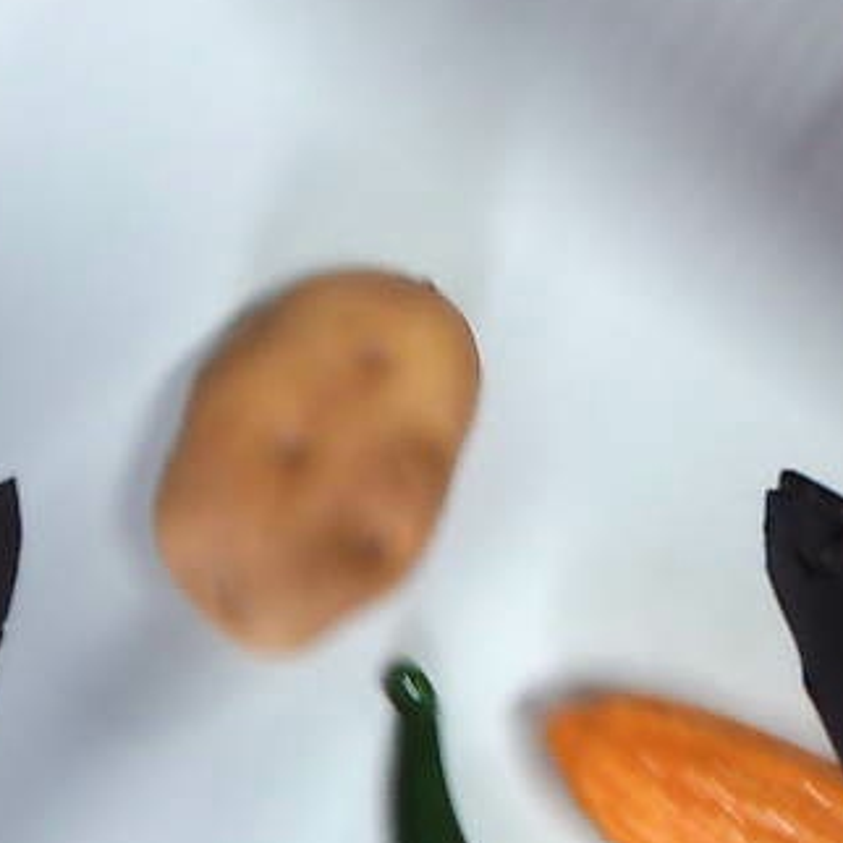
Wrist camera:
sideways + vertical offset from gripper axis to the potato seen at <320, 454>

left: 1.7cm, down: 5.5cm

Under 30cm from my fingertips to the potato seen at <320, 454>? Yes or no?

yes

